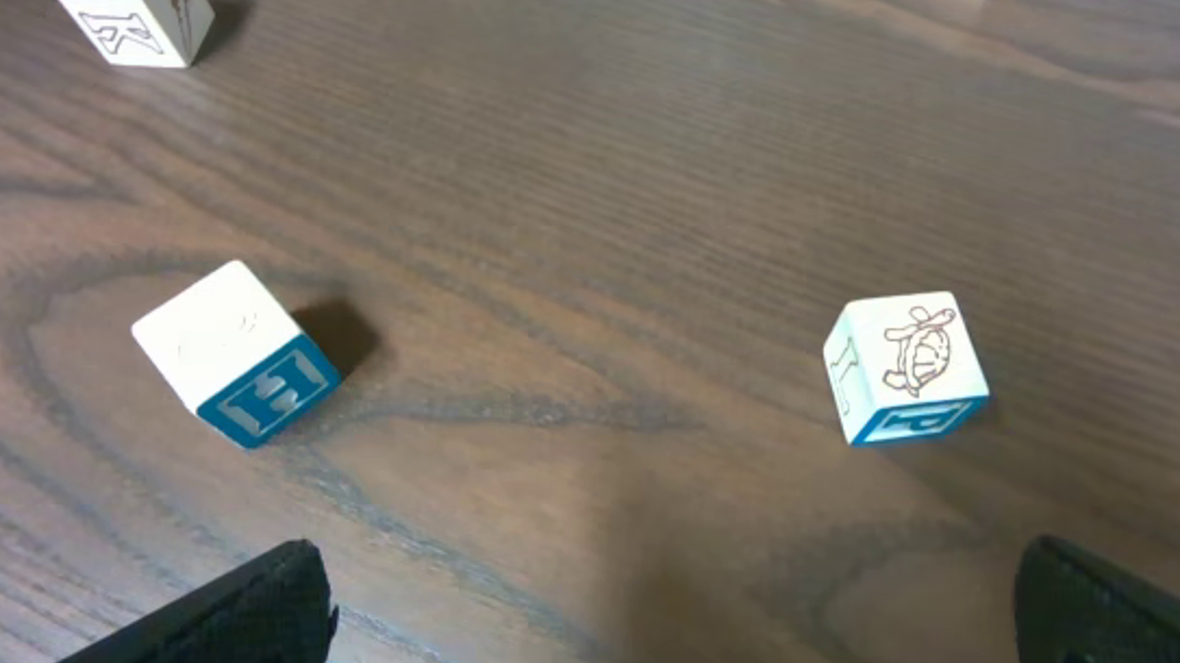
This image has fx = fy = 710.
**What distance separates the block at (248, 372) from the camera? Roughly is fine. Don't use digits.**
Seventeen centimetres.

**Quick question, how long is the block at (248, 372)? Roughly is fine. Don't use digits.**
Four centimetres.

